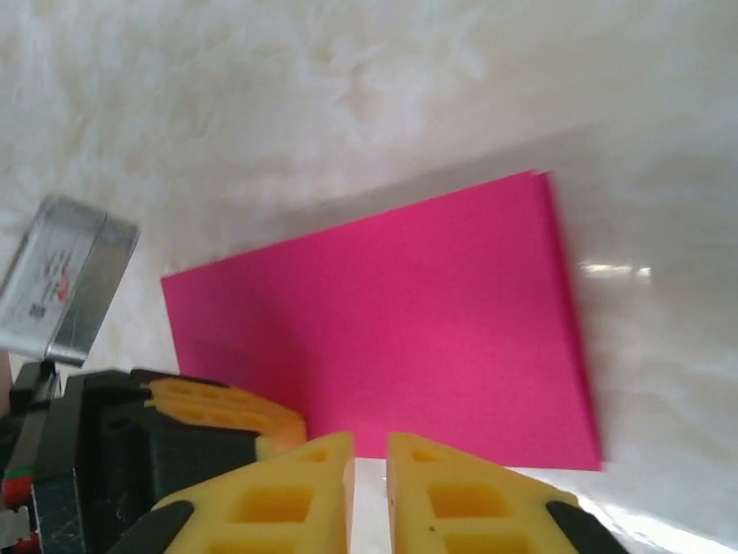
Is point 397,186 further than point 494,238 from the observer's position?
Yes

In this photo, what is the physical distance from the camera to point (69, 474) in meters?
0.12

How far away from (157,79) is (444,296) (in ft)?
0.70

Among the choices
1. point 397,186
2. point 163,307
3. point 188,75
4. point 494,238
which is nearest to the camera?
point 494,238

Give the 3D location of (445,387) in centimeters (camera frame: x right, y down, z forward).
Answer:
(2.8, 3.8, 16.5)

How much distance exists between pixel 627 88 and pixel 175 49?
0.742ft

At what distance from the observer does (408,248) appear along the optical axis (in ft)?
0.56

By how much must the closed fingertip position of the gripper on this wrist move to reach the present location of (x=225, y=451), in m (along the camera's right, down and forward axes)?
(-0.049, 0.022, 0.058)

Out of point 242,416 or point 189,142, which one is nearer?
point 242,416

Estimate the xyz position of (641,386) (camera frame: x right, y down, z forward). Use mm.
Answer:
(81, 31, 134)

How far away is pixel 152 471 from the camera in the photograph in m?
0.14

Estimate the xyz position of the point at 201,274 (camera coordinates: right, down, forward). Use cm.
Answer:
(-8.9, -0.4, 24.1)

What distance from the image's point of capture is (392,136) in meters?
0.18

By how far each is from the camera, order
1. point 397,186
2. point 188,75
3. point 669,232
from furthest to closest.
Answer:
point 188,75 → point 397,186 → point 669,232

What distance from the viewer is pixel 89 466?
0.13 meters

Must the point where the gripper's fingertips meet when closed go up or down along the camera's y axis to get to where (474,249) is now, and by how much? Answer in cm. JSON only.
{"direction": "up", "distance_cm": 4.6}

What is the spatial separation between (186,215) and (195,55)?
0.08 meters

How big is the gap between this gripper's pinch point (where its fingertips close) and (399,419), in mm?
86

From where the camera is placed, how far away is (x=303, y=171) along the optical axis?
201mm

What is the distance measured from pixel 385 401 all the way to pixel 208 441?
67 mm

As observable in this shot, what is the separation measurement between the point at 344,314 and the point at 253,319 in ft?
0.18

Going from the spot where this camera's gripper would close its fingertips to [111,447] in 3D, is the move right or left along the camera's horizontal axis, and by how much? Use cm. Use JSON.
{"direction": "left", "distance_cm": 7.8}

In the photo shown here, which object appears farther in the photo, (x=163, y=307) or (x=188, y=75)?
(x=163, y=307)

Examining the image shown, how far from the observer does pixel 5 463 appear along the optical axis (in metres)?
0.13

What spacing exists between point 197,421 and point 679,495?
0.15 meters

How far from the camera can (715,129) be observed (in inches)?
4.78

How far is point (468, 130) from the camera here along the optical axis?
159mm
